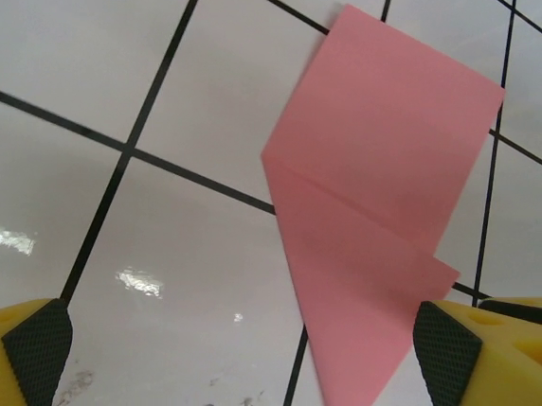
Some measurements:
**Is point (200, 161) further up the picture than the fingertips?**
yes

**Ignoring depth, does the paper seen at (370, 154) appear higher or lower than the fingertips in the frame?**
higher

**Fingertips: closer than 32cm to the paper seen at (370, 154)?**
yes

